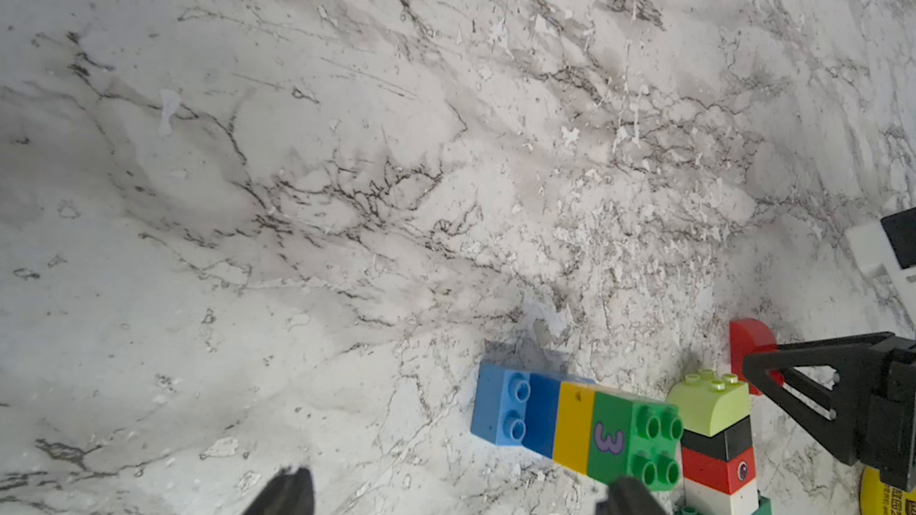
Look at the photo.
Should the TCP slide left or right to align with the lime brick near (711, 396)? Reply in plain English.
Measured against the claw, the lime brick near (711, 396) lies right.
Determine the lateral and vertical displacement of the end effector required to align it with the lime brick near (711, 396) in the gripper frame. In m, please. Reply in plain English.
The in-plane displacement from the gripper axis to the lime brick near (711, 396) amounts to 0.161 m to the right and 0.159 m down.
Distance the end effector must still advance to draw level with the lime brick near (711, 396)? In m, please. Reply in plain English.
The approach-axis offset between the TCP and the lime brick near (711, 396) is 0.175 m.
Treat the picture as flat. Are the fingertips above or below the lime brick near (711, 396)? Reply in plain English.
The fingertips appear below the lime brick near (711, 396) in the picture.
